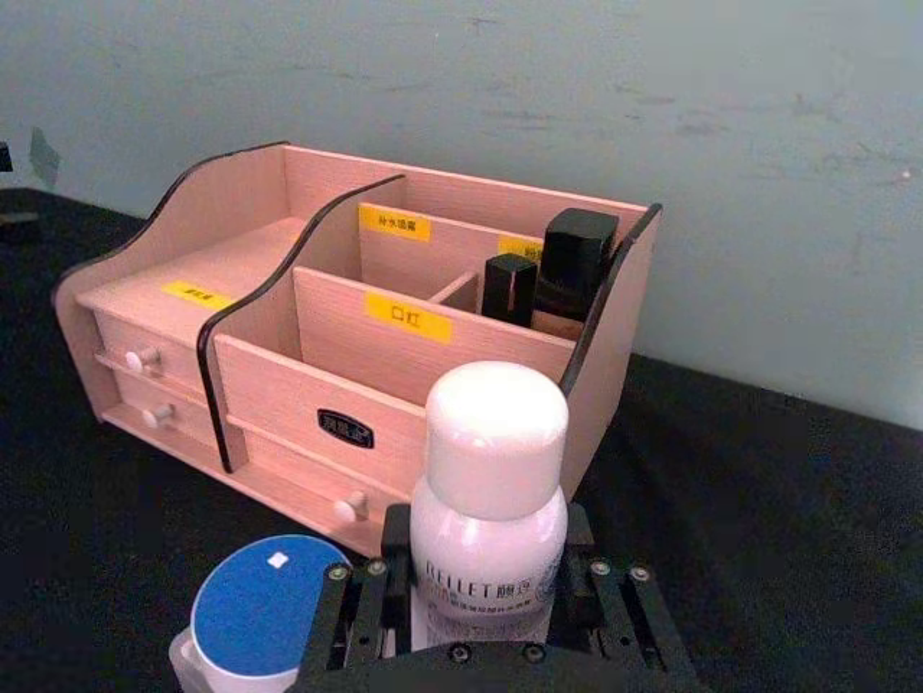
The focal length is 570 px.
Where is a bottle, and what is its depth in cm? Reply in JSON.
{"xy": [488, 506], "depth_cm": 12.5}
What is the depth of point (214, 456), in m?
0.32
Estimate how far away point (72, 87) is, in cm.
63.5
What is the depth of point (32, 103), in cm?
67.9
